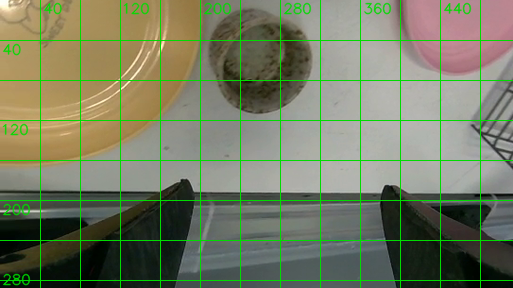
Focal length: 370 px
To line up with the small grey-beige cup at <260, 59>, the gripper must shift left.
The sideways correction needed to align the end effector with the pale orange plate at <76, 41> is fourteen centimetres left.
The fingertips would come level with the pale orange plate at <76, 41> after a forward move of twelve centimetres.
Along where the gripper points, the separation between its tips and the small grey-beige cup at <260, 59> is sixteen centimetres.
